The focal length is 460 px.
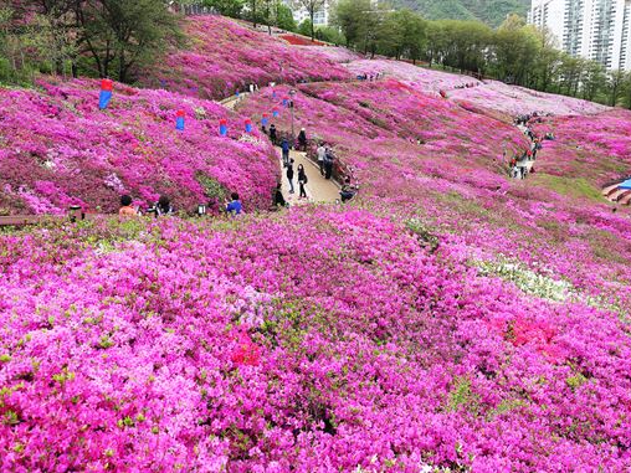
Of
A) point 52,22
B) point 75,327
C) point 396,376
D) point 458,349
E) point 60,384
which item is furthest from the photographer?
point 52,22

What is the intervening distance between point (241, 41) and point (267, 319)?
69599 mm

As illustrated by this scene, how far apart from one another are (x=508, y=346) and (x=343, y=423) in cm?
540

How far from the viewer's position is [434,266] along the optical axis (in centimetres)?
1379

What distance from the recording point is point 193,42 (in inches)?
2066

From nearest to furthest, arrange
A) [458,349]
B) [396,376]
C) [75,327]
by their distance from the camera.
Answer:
[75,327] → [396,376] → [458,349]

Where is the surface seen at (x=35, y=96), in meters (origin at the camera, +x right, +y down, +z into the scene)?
(-12.80, -6.42, 21.16)

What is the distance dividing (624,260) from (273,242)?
17.3m

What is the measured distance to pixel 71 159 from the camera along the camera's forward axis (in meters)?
17.3

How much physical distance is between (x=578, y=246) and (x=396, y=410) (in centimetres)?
1716

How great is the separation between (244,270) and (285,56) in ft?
210

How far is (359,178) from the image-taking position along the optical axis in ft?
79.0

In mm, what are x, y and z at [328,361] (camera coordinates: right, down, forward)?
(236, 2258, 8303)

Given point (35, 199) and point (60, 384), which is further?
point (35, 199)

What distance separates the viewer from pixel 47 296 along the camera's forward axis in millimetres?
7771

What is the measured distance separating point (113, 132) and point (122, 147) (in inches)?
56.7

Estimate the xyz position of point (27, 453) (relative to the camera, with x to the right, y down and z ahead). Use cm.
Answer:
(-308, 233, 496)

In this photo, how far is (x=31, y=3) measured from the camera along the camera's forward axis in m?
33.5

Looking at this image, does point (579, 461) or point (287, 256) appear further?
point (287, 256)

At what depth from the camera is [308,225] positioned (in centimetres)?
1396

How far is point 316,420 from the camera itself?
727cm

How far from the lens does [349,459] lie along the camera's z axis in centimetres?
649

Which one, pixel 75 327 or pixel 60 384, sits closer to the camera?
pixel 60 384
